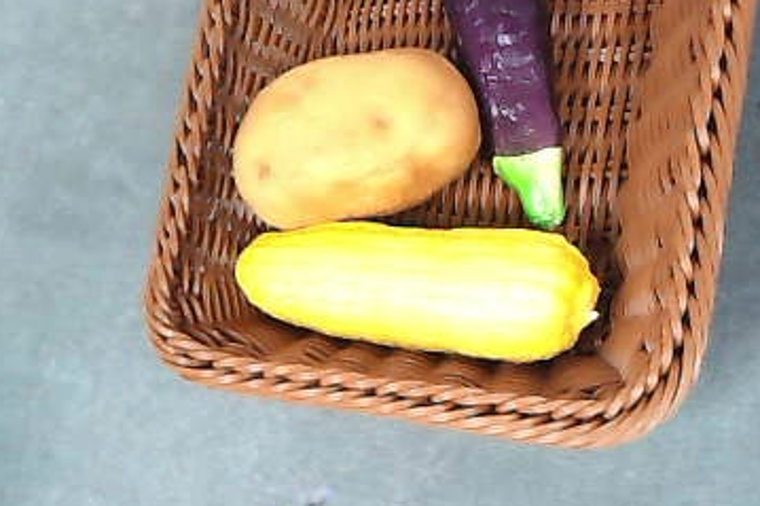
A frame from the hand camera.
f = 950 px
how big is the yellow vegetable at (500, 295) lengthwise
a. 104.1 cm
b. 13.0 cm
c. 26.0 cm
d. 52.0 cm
b

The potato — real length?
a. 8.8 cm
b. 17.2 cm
a

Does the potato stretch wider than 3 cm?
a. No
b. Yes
b

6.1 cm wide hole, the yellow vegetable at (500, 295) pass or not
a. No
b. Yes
b

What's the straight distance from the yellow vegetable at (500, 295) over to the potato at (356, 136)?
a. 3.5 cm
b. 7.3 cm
b

